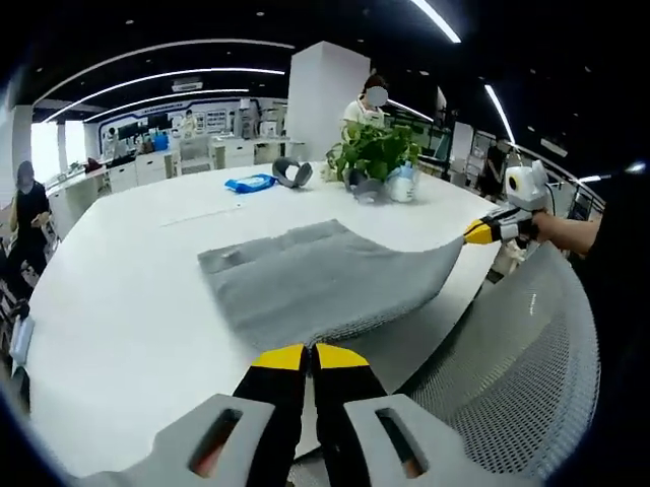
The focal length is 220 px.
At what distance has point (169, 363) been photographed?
18.4 centimetres

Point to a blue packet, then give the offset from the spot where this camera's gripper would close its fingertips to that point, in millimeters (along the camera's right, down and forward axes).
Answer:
(250, 184), offset (-235, -276, 598)

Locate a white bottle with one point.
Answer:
(403, 185)

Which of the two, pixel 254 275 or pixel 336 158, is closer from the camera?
pixel 254 275

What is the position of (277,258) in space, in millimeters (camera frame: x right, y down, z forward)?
(-68, 20, 372)

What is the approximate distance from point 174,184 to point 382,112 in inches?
66.59

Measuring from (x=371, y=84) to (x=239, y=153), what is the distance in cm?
187.1

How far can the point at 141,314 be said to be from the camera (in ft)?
0.762

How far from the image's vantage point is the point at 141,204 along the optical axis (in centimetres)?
58.3

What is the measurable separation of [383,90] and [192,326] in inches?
74.02

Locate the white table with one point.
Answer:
(122,304)

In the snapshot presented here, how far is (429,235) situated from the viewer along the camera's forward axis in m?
0.550

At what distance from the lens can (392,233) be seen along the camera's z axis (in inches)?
21.08

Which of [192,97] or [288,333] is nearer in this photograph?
[288,333]

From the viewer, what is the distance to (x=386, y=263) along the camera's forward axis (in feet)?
1.196

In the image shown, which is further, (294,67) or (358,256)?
(294,67)

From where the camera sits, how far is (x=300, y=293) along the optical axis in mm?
304

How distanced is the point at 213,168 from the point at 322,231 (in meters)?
2.564

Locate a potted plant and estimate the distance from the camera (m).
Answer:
[374, 152], 0.719 m

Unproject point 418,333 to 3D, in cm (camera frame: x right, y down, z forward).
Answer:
(14.8, 12.5, 26.8)

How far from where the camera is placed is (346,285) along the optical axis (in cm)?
32.3

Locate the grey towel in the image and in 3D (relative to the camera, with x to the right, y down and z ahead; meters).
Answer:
(315, 279), at (-0.002, 0.051, 0.334)
